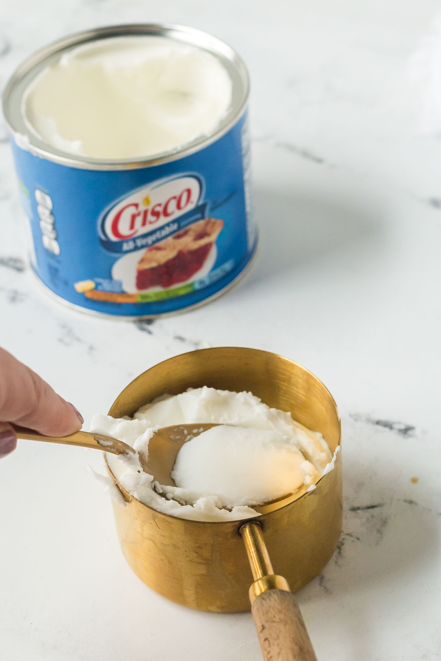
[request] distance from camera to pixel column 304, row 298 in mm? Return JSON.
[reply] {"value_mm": 566}
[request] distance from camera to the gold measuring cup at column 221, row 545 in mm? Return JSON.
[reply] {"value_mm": 411}
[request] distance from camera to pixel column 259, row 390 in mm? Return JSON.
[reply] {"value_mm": 487}
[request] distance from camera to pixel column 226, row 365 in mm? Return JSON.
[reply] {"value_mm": 481}
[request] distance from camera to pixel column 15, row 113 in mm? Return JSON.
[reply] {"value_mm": 528}
